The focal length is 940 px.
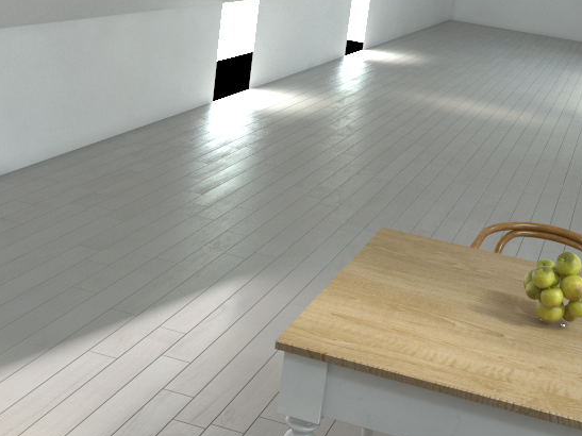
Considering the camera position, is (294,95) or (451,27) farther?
(451,27)

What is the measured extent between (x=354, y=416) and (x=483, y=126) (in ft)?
23.1

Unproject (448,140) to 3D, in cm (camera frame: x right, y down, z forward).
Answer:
(139, -68, 825)

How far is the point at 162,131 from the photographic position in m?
7.36

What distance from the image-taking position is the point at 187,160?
6.69m

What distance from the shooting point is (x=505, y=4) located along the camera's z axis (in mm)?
18371

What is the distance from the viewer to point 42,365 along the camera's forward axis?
3766 mm

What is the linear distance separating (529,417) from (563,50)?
14972mm

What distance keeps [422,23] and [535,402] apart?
1486cm

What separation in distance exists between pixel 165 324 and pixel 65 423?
871 millimetres

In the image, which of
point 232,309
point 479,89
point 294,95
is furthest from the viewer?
point 479,89

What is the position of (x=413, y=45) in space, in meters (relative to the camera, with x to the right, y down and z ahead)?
(1.87, -2.64, 14.21)

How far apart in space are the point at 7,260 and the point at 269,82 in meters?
5.51

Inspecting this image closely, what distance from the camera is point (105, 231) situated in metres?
5.19

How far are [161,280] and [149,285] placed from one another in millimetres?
89

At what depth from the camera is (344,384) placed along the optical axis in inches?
93.4

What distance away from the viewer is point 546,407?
85.9 inches

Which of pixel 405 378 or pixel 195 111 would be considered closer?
pixel 405 378

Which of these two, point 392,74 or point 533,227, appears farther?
point 392,74

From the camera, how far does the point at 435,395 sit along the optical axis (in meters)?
2.29

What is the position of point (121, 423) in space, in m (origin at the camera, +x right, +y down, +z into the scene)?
(-0.58, 0.71, 3.44)

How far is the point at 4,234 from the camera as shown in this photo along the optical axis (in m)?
4.99

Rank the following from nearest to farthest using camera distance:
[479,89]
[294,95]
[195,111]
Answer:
[195,111] < [294,95] < [479,89]
